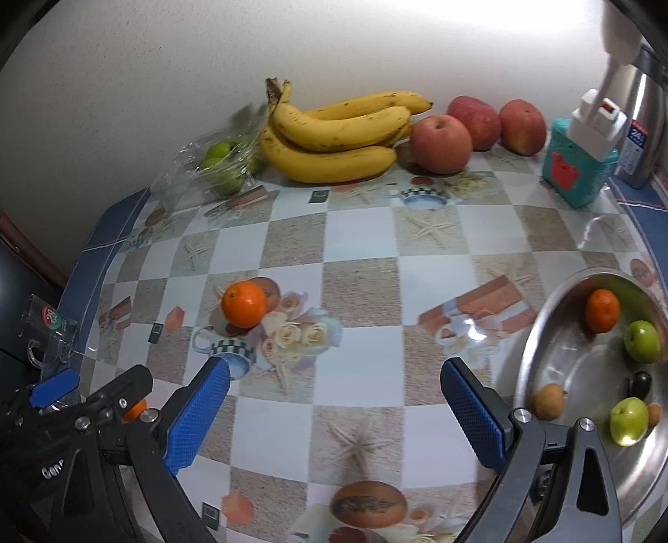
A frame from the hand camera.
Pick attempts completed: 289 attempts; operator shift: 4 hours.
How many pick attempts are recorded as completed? The number of completed pick attempts recorded is 289.
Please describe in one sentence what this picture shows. The picture shows a table with a checked, printed covering, on which various fruits, a metal bowl and some containers are arranged, with black and blue gripper jaws in the foreground.
i need the depth for the surface at [297, 144]
Spell it out. Thirty centimetres
farther from camera: the surface at [350, 117] than the surface at [485, 432]? Yes or no? Yes
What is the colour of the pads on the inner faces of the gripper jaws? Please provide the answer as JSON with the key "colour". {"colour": "blue"}
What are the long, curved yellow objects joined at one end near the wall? They are a bunch of bananas.
depth of the surface at [514, 193]
Spell it out. Twenty-four centimetres
how about the steel bowl at [551, 317], is it farther than 30 centimetres from the camera
Yes or no? No
